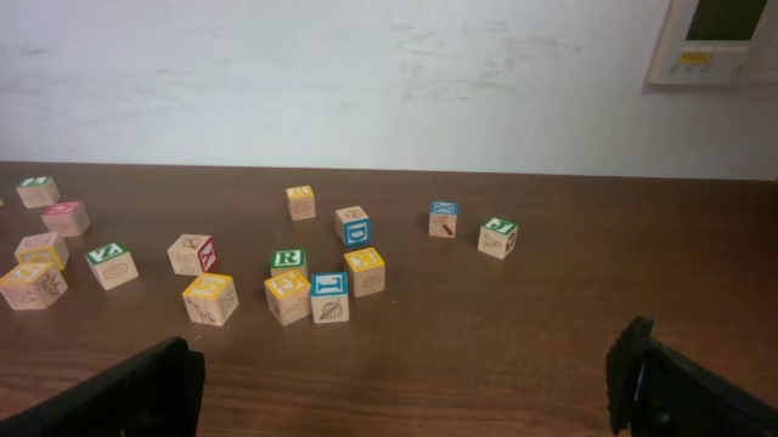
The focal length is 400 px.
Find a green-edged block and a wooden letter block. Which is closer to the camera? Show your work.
Green-edged block: at (499, 225), depth ≈ 43.4 cm
Wooden letter block: at (112, 265), depth ≈ 37.6 cm
Depths: 37.6 < 43.4
Answer: wooden letter block
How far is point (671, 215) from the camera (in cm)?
51.8
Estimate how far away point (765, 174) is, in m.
0.616
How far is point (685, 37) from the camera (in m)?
0.505
